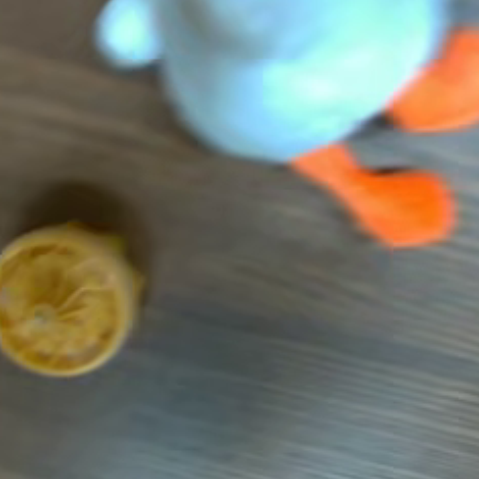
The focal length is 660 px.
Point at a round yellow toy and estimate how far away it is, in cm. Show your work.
Position in the image: (62, 286)
Edge pixels: (47, 373), (72, 224)
Size in the image = √((72 - 47)² + (373 - 224)²) = 151 px
Actual size ≈ 5.3 cm
Distance from the camera = focal length · actual size / size in the image = 660 · 5.3 / 151 = 23.2 cm
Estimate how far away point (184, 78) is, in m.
0.17
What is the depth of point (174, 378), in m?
0.26
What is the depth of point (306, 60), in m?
0.15
